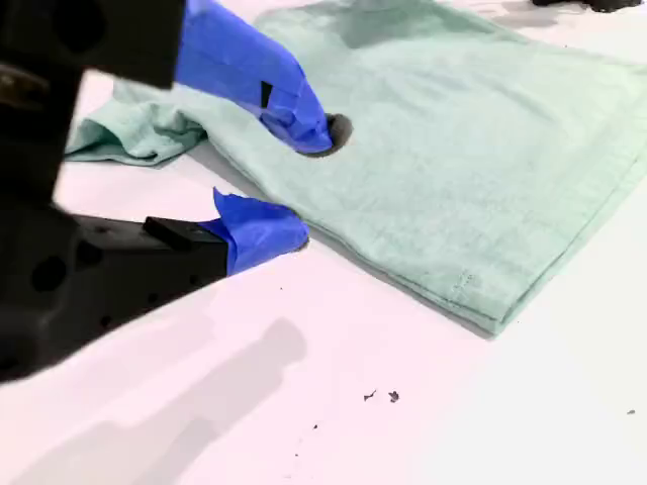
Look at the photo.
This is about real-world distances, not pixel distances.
Could you work out the distance between point (x=623, y=334) and point (x=53, y=394)? Answer in a sentence.
=> Going straight from point (x=623, y=334) to point (x=53, y=394) covers 17.0cm.
Please tell me whether point (x=623, y=334) or point (x=437, y=146) is farther from the camera. Answer in a sentence.
=> Between point (x=623, y=334) and point (x=437, y=146), the object deeper in the scene is point (x=437, y=146).
point (x=551, y=93) further from lens than point (x=466, y=467)
=> Yes
I want to know how far point (x=53, y=394) is from the camera. Answer in a sentence.
=> In this image, the depth of point (x=53, y=394) is roughly 12.7cm.
What's the camera depth reading for point (x=326, y=283)? Answer in a sentence.
=> The range from the camera to point (x=326, y=283) is 15.7cm.
